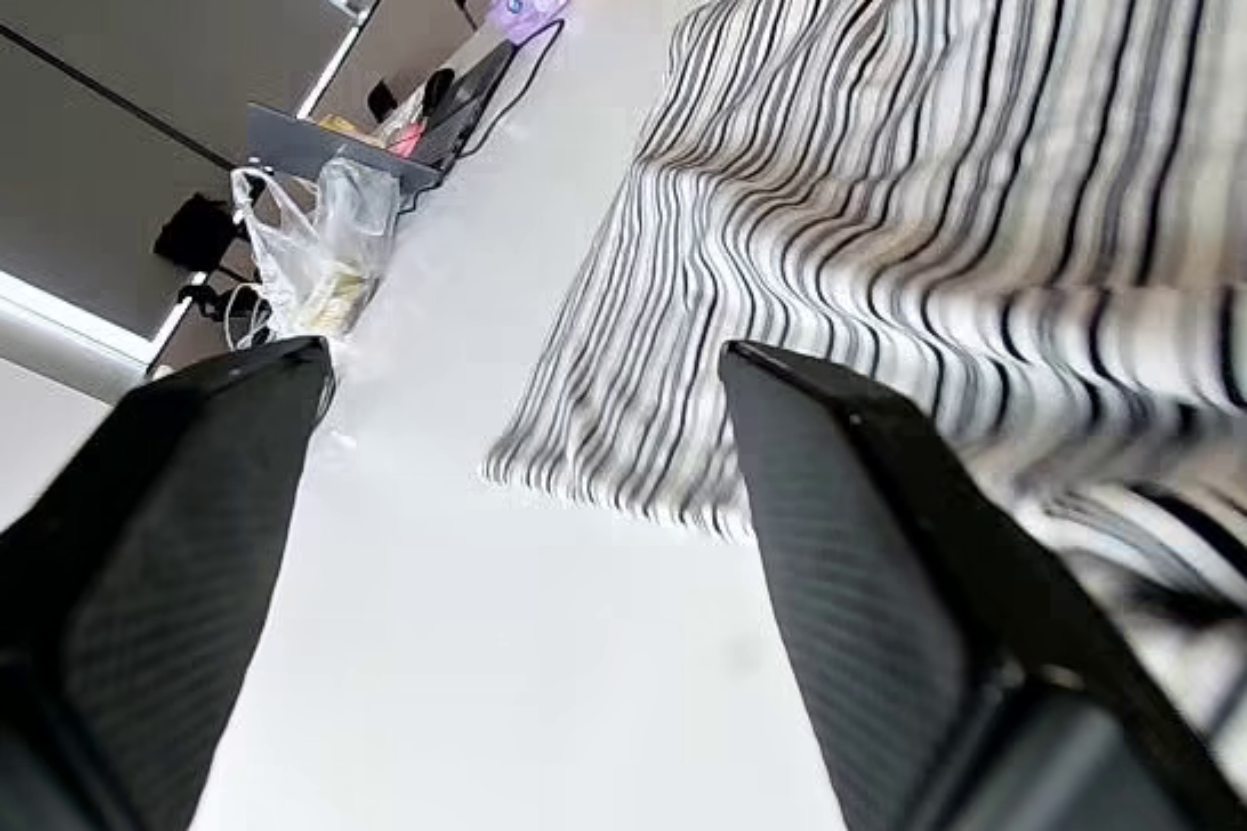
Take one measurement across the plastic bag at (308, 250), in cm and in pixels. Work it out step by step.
Physical size: about 17.5 cm
Edges: (255, 256), (391, 241)
Size in the image = sqrt((391 - 255)^2 + (256 - 241)^2) = 137 px
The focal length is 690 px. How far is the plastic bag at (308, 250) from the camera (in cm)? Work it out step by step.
Depth = focal length * physical size / size in the image = 690 * 17.5 / 137 = 88.1 cm
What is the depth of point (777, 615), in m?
0.087
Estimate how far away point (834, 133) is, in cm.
27.7
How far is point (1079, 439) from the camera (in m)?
0.148
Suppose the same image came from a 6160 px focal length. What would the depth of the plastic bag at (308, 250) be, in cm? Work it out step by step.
Depth = focal length * physical size / size in the image = 6160 * 17.5 / 137 = 786.9 cm
